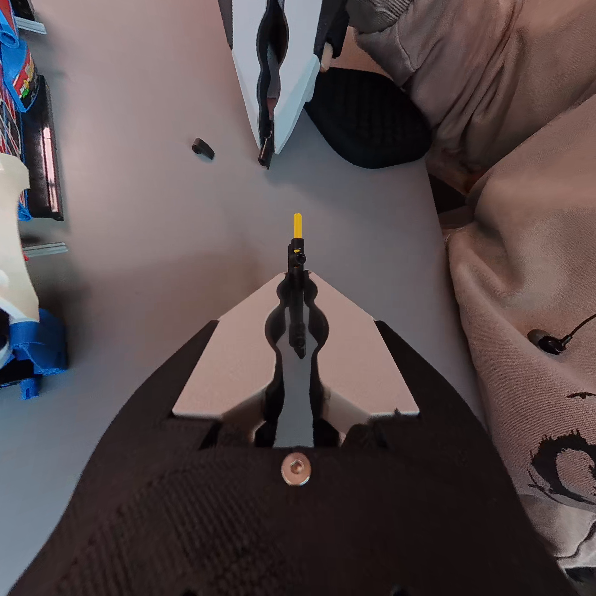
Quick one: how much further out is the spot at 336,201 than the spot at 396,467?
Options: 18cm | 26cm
18cm
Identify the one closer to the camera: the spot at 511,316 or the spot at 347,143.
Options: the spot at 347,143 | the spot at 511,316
the spot at 511,316
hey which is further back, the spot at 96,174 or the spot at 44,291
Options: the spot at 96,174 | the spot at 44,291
the spot at 96,174
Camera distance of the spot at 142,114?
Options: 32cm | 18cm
18cm
